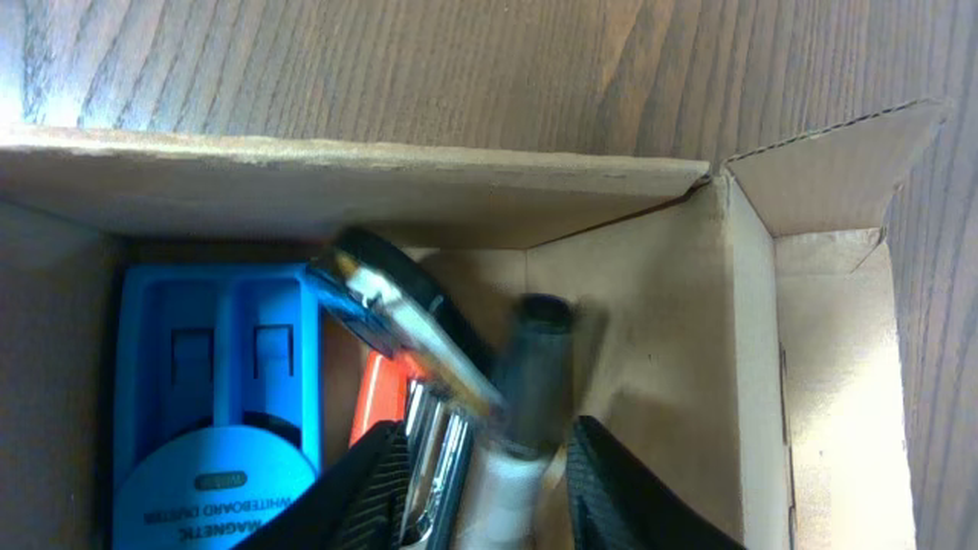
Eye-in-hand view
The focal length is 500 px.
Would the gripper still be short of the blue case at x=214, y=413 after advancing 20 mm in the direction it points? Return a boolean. True
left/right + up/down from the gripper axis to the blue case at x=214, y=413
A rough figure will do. Left by 7 cm, down by 2 cm.
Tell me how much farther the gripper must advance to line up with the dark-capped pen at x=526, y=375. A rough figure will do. Approx. 4 cm.
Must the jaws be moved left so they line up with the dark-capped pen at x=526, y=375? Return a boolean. False
